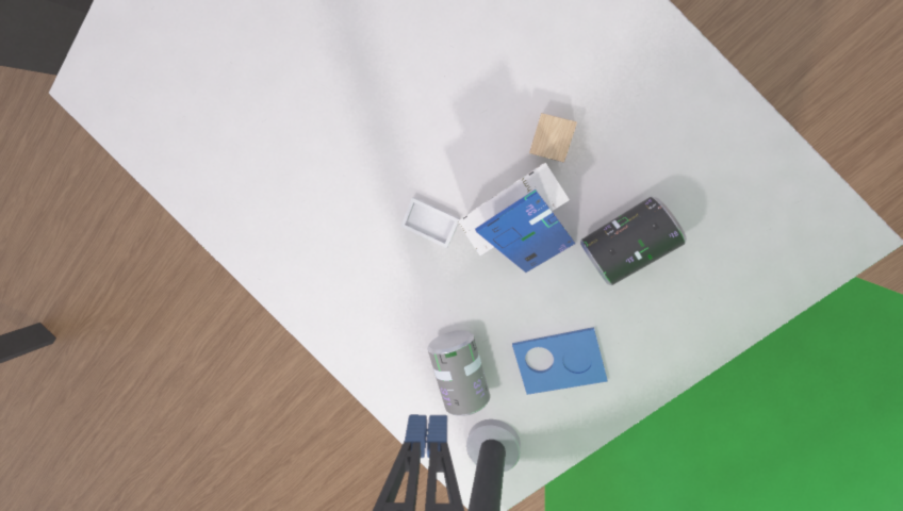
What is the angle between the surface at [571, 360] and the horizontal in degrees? 0
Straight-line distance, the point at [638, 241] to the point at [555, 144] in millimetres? 163
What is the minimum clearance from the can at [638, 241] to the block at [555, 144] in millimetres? 99
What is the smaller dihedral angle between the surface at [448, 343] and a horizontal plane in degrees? 89
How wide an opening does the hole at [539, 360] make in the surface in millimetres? 43
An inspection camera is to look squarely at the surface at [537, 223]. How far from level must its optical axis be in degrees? 37
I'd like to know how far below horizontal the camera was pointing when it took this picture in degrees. 72
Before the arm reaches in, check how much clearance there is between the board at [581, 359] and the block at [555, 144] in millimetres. 248
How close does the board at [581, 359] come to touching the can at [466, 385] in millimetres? 53
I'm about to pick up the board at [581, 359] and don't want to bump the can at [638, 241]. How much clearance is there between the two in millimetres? 83
